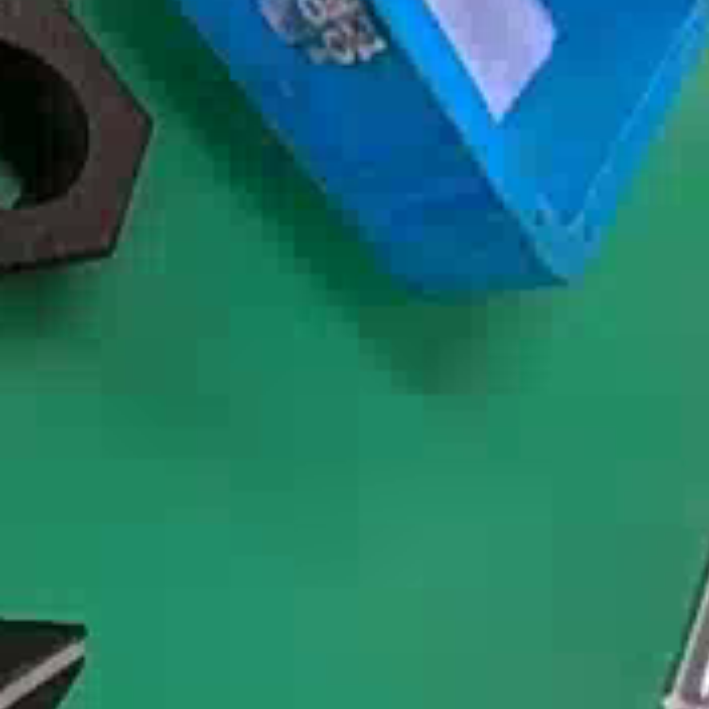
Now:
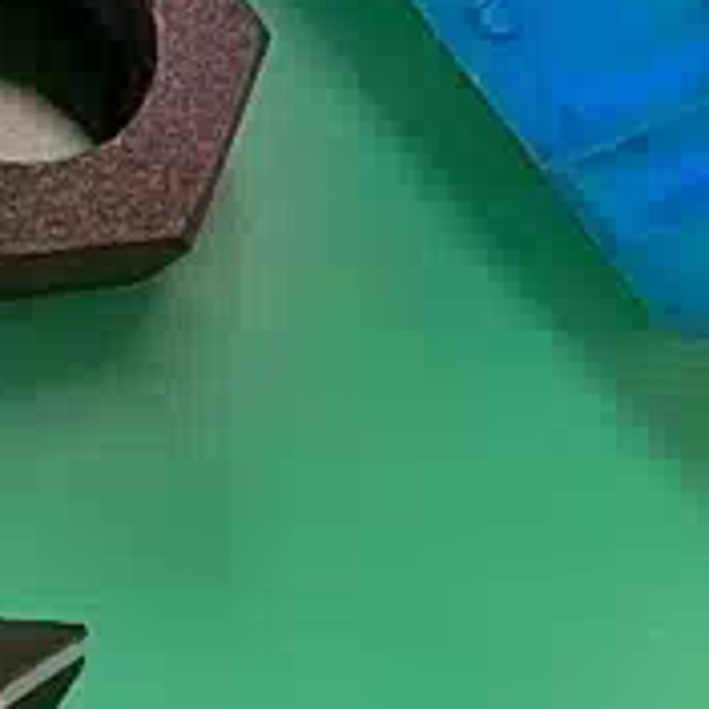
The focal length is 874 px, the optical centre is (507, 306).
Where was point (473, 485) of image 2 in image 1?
[273, 397]
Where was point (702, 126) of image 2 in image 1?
[421, 171]
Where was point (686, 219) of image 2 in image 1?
[413, 225]
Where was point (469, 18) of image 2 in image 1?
[271, 85]
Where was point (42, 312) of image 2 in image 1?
out of view
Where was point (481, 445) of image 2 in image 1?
[278, 371]
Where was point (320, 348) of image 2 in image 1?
[171, 309]
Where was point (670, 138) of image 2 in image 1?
[402, 176]
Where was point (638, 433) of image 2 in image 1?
[384, 362]
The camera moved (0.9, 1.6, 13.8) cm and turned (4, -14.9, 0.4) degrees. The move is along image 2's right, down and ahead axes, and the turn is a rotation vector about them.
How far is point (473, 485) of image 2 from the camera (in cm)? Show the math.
Same point in image 1: (273, 397)
Lens distortion: small
Corrected for the turn = (273, 397) rotated by (-4, 14.9, -0.4) degrees = (505, 456)
Disparity in x = 505 - 473 = 32 px
Pixels from centre = 505 - 507 = -2 px
Depth = (focal length · move right - pixels from centre · move ahead) / disparity = (874 · 0.9 - (-2) · 13.8) / 32 = (786.6 - (-27.6)) / 32 = 814.2 / 32 = 25.4 cm
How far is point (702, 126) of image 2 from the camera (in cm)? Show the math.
Same point in image 1: (421, 171)
Lens distortion: small
Corrected for the turn = (421, 171) rotated by (-4, 14.9, -0.4) degrees = (649, 232)
Disparity in y = 232 - 126 = 106 px
Pixels from centre = 232 - 306 = -74 px
Depth = (focal length · move down - pixels from centre · move ahead) / disparity = (874 · 1.6 - (-74) · 13.8) / 106 = (1398.4 - (-1021.2)) / 106 = 2419.6 / 106 = 22.8 cm
